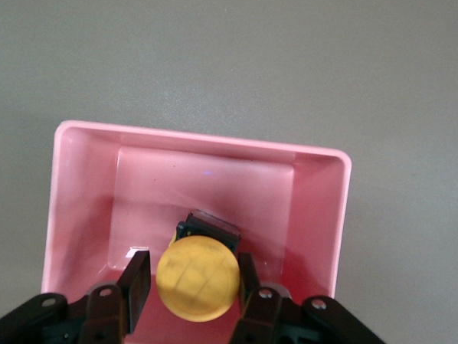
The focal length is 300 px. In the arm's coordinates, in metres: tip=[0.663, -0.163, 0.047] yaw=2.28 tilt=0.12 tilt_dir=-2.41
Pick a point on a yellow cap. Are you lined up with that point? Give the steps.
Yellow cap: pixel (198, 273)
Going straight down, the gripper lands at: (195, 269)
Offset right in the picture ≈ 0.003 m
Offset up in the picture ≈ 0.010 m
Picture right, in the arm's axes = (cos(yaw), sin(yaw)) = (cos(2.28), sin(2.28)) = (-0.651, 0.759)
Picture up, in the arm's axes = (-sin(yaw), cos(yaw)) = (-0.759, -0.651)
Move = offset right · picture right + offset up · picture up = 0.003 · (-0.651, 0.759) + 0.010 · (-0.759, -0.651) = (-0.010, -0.004) m
New position = tip + move = (0.663, -0.163) + (-0.010, -0.004) = (0.653, -0.167) m
Distance to move = √((-0.010)² + (-0.004)²) = 0.011 m
Lined up (within 0.02 m)? 0.011 < 0.02, so yes
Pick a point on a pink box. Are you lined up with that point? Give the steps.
Pink box: pixel (126, 183)
Going straight down, the gripper lands at: (195, 269)
Offset right in the picture ≈ -0.050 m
Offset up in the picture ≈ 0.044 m
Picture right, in the arm's axes = (cos(yaw), sin(yaw)) = (cos(2.28), sin(2.28)) = (-0.651, 0.759)
Picture up, in the arm's axes = (-sin(yaw), cos(yaw)) = (-0.759, -0.651)
Move = offset right · picture right + offset up · picture up = -0.050 · (-0.651, 0.759) + 0.044 · (-0.759, -0.651) = (-0.001, -0.067) m
New position = tip + move = (0.663, -0.163) + (-0.001, -0.067) = (0.662, -0.230) m
Distance to move = √((-0.001)² + (-0.067)²) = 0.067 m
Lined up (within 0.02 m)? 0.067 ≥ 0.02, so no
